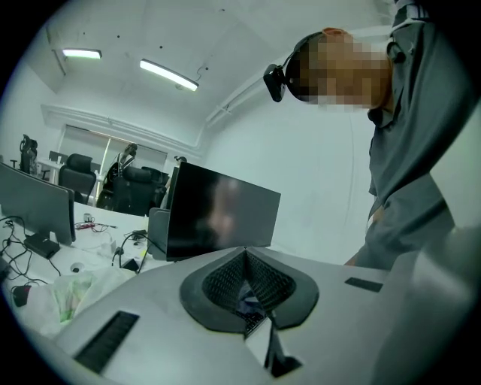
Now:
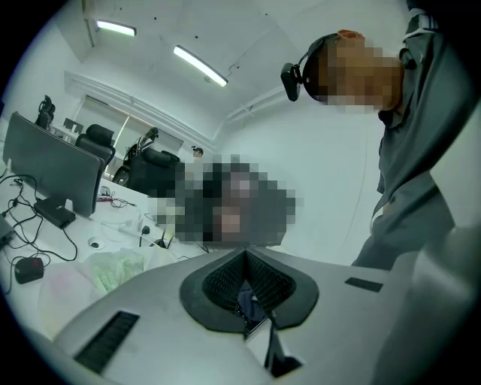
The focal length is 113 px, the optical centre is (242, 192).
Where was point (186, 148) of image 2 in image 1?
[171, 159]
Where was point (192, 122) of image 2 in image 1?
[172, 132]
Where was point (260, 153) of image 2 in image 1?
[242, 151]
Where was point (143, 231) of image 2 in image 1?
[116, 253]
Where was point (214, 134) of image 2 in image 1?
[196, 140]
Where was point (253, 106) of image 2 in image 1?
[229, 104]
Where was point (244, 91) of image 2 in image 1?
[218, 91]
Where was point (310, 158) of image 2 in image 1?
[292, 145]
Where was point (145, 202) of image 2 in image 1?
[126, 222]
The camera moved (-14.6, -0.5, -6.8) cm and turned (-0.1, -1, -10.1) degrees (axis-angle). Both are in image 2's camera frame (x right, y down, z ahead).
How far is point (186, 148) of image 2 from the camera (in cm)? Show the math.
Match in image 1: (171, 159)
Lens distortion: too large to triangulate
Depth by eye ≈ 297.5 cm
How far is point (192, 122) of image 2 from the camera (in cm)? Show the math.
Match in image 1: (172, 132)
Lens distortion: too large to triangulate
Depth by eye ≈ 245.5 cm
